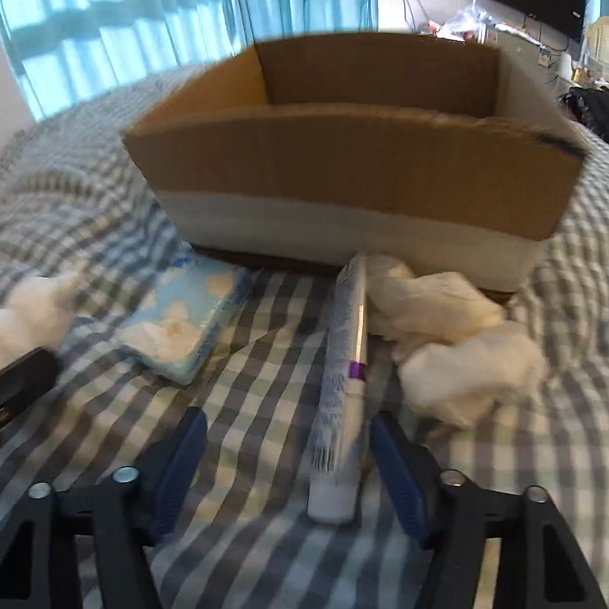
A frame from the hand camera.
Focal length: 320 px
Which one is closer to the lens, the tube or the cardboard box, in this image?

the cardboard box

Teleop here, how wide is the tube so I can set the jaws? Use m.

0.018 m

